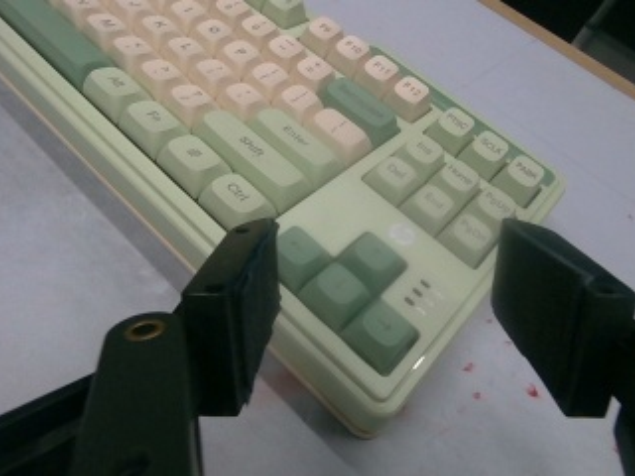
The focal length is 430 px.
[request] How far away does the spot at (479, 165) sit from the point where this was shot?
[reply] ~187 millimetres
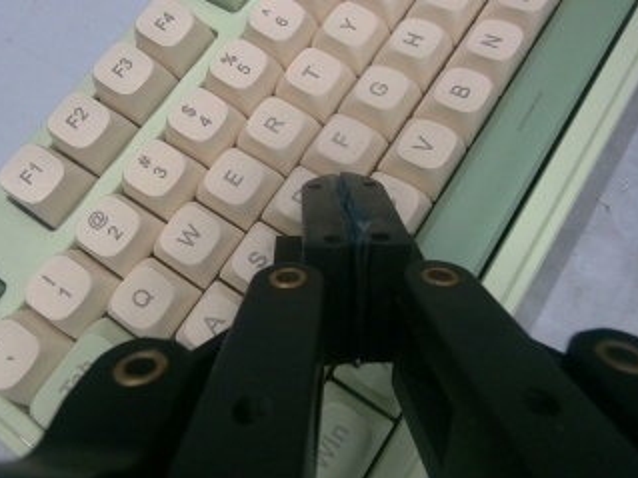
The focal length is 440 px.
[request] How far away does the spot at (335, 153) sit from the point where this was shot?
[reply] ~113 millimetres
